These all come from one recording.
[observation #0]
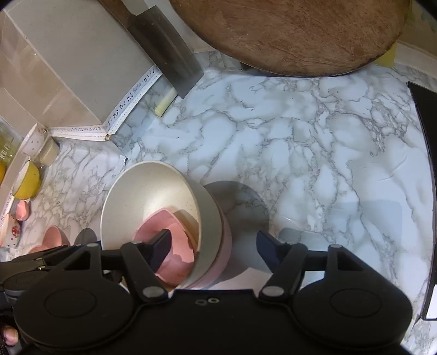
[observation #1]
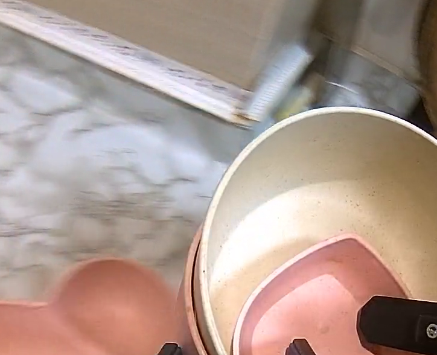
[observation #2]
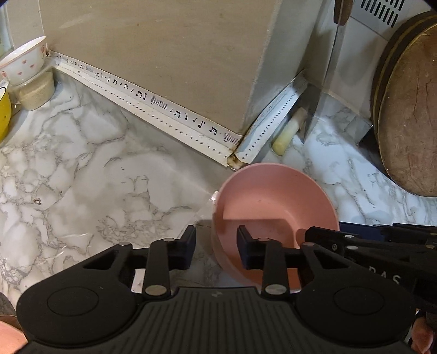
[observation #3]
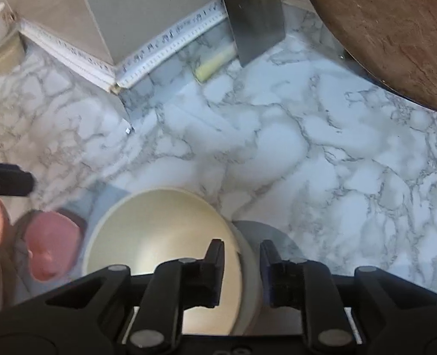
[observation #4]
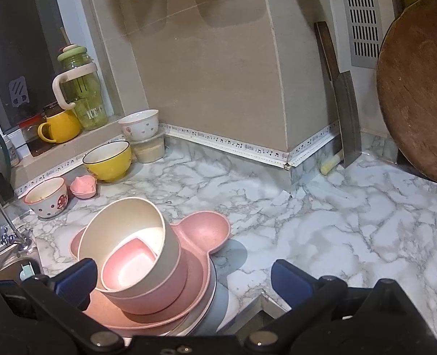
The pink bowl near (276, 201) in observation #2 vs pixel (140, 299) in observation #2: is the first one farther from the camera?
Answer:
Yes
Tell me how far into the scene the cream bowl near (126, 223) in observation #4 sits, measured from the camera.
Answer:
30.3 centimeters
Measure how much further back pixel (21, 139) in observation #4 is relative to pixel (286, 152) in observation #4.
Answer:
13.7 centimeters
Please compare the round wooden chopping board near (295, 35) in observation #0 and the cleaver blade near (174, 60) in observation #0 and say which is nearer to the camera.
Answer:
The round wooden chopping board
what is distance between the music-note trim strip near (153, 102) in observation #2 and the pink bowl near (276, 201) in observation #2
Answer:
16.6 centimeters
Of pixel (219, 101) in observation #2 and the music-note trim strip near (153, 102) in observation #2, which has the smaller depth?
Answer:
Pixel (219, 101) in observation #2
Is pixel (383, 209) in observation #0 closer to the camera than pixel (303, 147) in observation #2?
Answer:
Yes
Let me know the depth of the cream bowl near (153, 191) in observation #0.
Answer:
18.1 centimeters
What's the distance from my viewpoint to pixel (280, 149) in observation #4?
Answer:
47.7 centimeters
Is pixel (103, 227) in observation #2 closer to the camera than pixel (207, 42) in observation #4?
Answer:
Yes
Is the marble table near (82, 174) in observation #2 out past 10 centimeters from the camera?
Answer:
Yes
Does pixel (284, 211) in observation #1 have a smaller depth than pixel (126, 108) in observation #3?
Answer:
Yes
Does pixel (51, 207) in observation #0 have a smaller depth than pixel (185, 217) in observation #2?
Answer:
No
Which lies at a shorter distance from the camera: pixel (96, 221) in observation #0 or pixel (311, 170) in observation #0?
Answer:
Pixel (311, 170) in observation #0
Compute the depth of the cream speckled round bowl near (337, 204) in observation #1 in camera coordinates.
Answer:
17.1 centimeters
